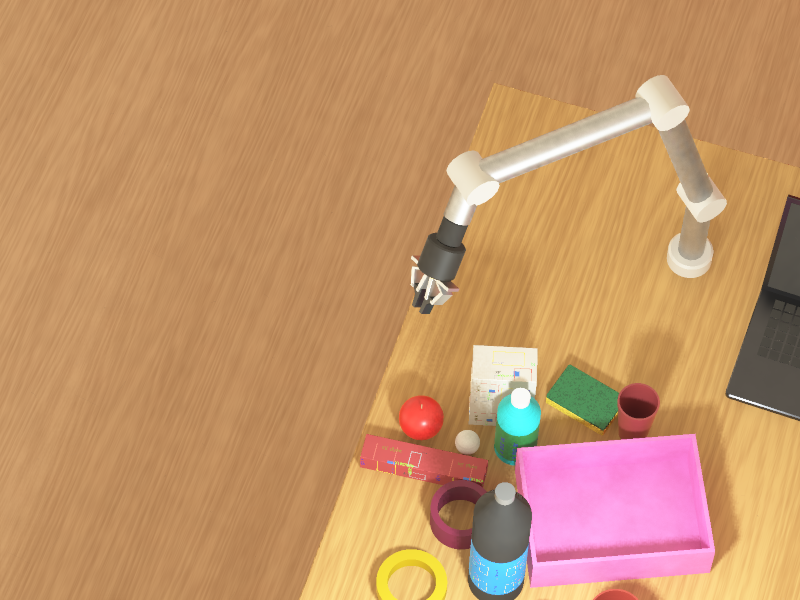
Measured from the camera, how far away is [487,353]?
447.9 cm

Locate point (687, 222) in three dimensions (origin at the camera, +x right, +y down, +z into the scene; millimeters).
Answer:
(468, -126, 4624)

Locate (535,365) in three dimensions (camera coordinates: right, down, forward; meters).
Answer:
(0.213, 0.103, 4.469)

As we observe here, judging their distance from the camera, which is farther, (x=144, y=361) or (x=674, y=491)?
(x=144, y=361)

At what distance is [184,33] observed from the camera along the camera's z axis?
5992 mm

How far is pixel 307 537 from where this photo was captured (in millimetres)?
5407

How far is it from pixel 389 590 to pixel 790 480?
67.5cm

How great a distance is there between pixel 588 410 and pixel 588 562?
0.298m

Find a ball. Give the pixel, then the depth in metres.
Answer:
[467, 442], 4.530 metres

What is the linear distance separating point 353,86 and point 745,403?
1596 mm

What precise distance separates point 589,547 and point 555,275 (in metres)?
0.502

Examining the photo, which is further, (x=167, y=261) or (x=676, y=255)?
(x=167, y=261)

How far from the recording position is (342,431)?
5.522m

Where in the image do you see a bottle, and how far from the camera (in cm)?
(516, 425), 444.5 cm

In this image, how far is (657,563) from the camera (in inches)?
173.74

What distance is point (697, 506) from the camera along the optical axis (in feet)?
14.732

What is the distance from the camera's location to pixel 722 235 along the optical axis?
477.7 cm

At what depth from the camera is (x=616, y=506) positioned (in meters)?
4.516

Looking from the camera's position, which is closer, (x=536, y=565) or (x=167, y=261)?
(x=536, y=565)
